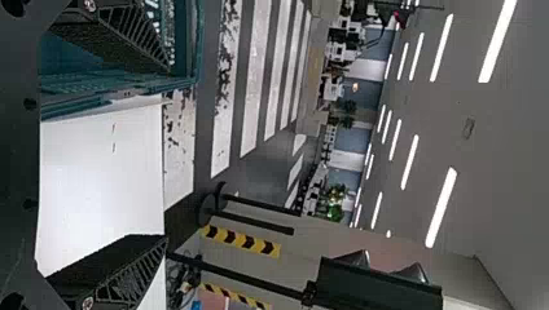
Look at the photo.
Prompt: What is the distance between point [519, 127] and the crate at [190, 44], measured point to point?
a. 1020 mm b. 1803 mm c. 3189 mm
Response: c

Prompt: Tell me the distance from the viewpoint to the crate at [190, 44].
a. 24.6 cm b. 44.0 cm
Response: b

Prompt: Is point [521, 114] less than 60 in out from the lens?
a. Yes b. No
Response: b

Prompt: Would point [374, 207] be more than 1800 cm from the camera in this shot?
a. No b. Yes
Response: a

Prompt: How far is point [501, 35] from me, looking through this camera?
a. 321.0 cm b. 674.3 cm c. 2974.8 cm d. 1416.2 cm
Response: a

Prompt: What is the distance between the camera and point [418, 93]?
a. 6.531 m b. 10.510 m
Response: a

